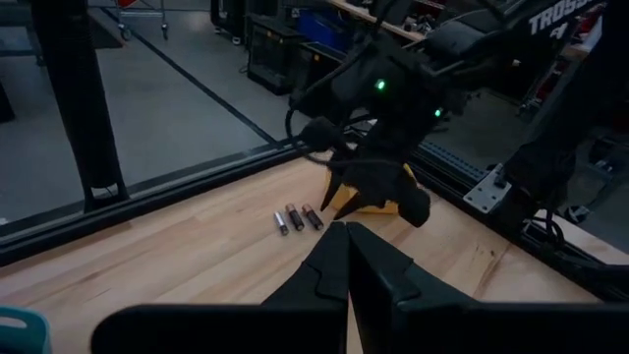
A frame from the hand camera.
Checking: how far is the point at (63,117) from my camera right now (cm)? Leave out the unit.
108.2
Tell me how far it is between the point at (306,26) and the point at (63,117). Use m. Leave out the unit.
2.563
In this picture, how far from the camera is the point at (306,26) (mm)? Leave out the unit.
3146
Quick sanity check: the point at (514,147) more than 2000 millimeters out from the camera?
yes
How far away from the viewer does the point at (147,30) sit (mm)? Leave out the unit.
3570
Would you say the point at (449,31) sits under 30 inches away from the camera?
yes
